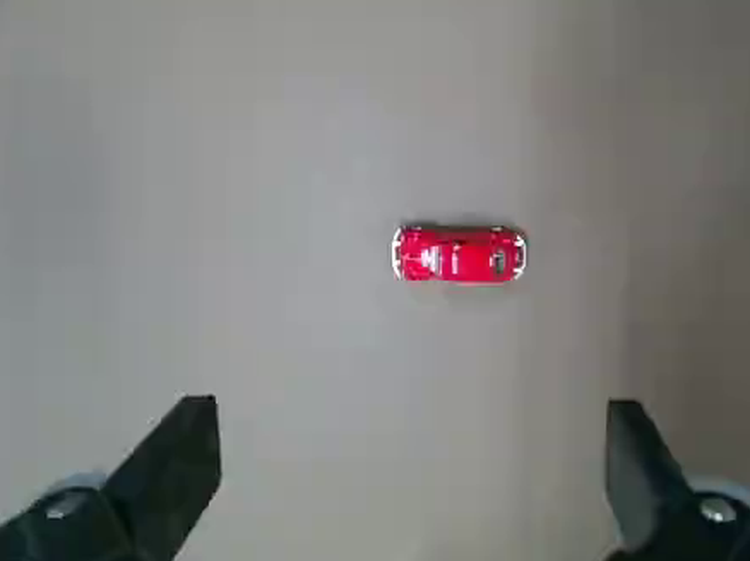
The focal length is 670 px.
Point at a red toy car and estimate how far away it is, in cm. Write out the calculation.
Position in the image: (427, 253)
Endpoints: (391, 253), (526, 256)
Size in the image = √((526 − 391)² + (256 − 253)²) = 135 px
True size ≈ 11.8 cm
Distance from the camera = focal length × true size ÷ size in the image = 670 × 11.8 ÷ 135 = 58.6 cm
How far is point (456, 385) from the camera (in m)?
0.62
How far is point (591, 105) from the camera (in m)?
0.57
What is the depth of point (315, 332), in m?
0.62
